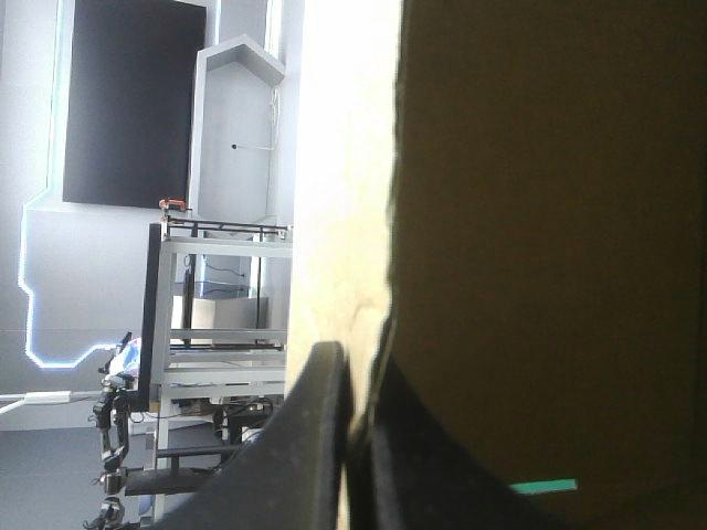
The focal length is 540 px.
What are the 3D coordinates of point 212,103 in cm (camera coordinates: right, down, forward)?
(-151.0, -149.5, 606.6)

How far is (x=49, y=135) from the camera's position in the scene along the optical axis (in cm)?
490.7

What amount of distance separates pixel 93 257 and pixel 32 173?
89.3 cm

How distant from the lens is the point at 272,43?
622.0cm

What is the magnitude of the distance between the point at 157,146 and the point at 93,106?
0.655m

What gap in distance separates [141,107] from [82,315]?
2.041 m

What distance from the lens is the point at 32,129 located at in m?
4.856

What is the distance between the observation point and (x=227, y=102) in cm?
613.0

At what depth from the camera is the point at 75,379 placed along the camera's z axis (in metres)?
4.956

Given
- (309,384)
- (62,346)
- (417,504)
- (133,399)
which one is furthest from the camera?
(62,346)

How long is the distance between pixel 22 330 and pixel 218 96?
3.045 m

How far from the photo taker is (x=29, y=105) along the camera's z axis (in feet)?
15.900

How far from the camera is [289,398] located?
92 millimetres

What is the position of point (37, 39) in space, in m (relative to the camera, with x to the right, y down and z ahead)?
(-2.758, -1.761, 4.880)

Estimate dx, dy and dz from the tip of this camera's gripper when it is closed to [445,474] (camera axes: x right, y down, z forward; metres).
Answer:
(0.011, -0.002, -0.050)

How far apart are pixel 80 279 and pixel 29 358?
2.555 feet

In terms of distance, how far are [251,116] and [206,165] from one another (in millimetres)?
782

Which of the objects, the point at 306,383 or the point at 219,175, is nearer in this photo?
the point at 306,383

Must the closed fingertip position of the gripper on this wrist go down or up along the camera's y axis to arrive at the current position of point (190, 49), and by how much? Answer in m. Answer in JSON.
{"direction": "up", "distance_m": 1.927}

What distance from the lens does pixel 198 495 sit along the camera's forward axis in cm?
6.6

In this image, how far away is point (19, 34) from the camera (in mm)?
4822

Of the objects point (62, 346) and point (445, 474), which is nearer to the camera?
point (445, 474)

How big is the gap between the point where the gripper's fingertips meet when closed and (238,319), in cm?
577.7

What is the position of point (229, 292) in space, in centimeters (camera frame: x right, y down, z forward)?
(-126.1, 57.0, 574.4)

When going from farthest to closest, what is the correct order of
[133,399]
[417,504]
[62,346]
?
[62,346] > [133,399] > [417,504]

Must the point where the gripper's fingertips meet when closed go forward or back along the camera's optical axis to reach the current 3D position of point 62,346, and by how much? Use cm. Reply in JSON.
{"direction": "forward", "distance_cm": 482.8}
